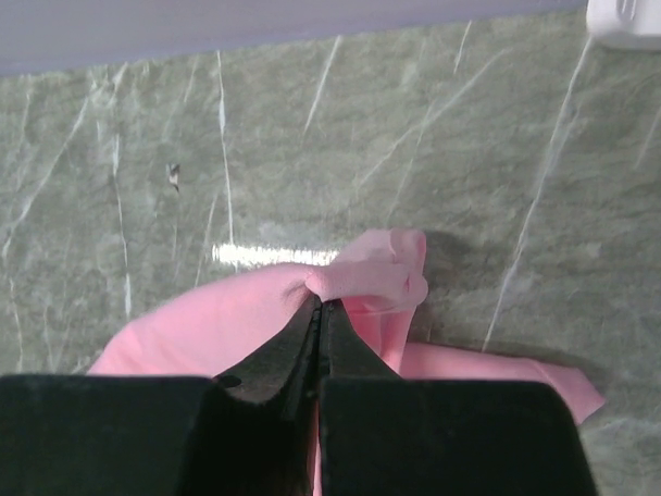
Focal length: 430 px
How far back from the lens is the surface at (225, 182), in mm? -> 303 millimeters
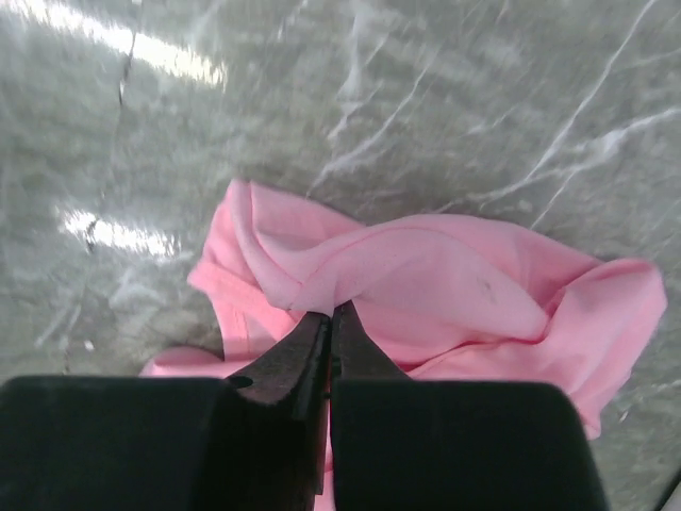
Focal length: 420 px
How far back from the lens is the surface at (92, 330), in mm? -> 199 millimeters
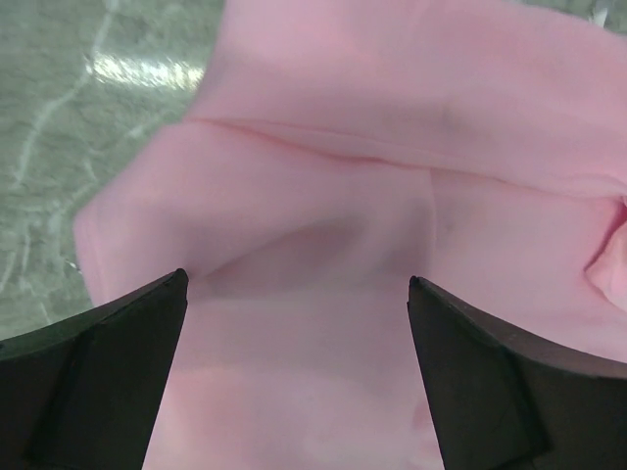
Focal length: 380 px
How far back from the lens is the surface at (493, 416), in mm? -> 79 millimeters
